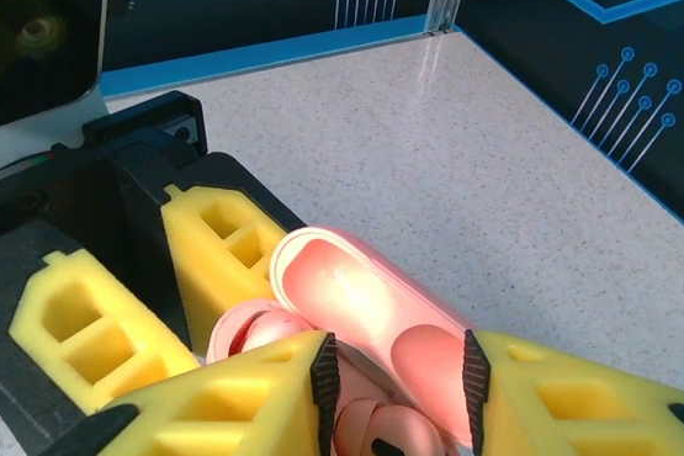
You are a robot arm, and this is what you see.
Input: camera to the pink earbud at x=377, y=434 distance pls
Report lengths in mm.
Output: That's 93 millimeters.
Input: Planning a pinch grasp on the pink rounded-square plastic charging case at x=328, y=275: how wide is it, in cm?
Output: It measures about 1.8 centimeters.
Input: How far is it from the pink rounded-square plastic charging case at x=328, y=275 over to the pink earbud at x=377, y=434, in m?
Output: Estimated: 0.032 meters.
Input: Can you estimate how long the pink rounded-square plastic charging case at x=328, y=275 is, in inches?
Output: About 1.7 inches.
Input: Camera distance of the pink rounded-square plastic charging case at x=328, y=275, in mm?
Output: Somewhere near 103 millimeters.
